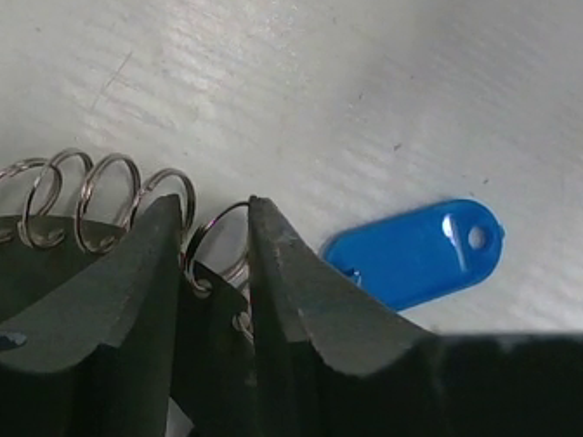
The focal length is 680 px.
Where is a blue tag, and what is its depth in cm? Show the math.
Pixel: (425, 254)
Endpoints: (404, 213), (430, 299)
Span in pixels = √((430 - 404)² + (299 - 213)²) = 90 px
Actual span ≈ 2.2 cm
Depth = focal length · actual span / span in pixels = 680 · 2.2 / 90 = 16.6 cm
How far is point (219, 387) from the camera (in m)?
0.15
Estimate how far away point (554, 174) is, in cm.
17.6
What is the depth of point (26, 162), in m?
0.15
